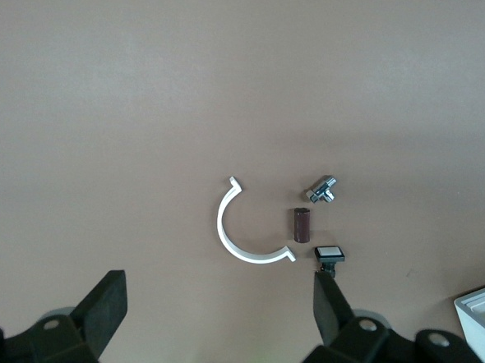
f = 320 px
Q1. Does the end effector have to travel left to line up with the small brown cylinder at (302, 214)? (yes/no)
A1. no

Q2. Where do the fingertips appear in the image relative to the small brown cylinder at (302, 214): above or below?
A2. below

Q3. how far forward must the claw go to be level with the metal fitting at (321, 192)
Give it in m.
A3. about 0.420 metres

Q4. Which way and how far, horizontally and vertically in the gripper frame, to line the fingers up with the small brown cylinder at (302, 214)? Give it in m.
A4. right: 0.123 metres, down: 0.057 metres

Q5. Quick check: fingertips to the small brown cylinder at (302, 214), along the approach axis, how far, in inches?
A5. about 16.4 inches

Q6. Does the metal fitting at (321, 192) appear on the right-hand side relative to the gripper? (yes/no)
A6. yes

